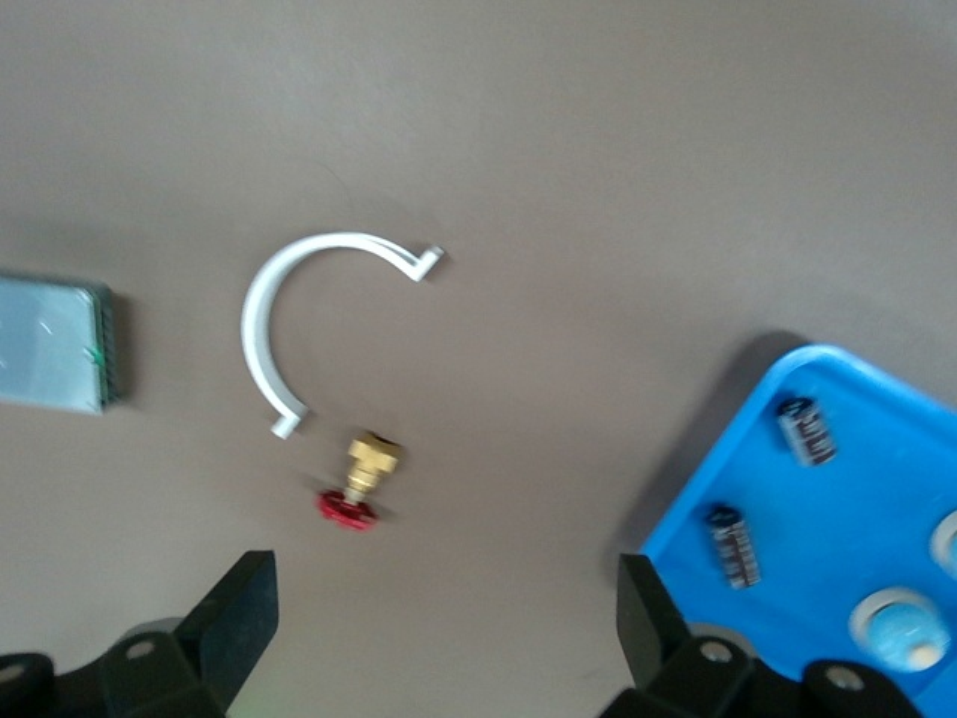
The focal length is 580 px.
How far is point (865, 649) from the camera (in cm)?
50.8
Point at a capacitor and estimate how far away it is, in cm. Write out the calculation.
Position in the image: (733, 546)
Edges: (720, 502), (745, 588)
Span in the image = √((745 - 720)² + (588 - 502)²) = 90 px
Physical span ≈ 7.1 cm
Distance = focal length × physical span / span in the image = 580 × 7.1 / 90 = 45.8 cm
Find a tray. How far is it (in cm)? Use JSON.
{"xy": [836, 494], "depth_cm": 47.3}
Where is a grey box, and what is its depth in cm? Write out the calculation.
Position in the image: (53, 359)
Edges: (59, 278), (59, 409)
Span in the image = 409 - 278 = 131 px
Physical span ≈ 10.3 cm
Distance = focal length × physical span / span in the image = 580 × 10.3 / 131 = 45.6 cm
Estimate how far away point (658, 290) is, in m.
0.440
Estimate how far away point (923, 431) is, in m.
0.453
